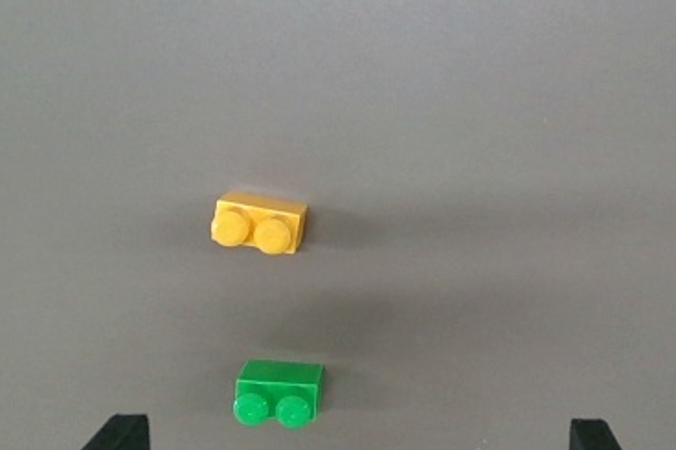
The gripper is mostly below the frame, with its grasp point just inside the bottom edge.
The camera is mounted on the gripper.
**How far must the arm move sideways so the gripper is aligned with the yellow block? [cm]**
9.3 cm left

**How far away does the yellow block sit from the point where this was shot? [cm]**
51.4 cm

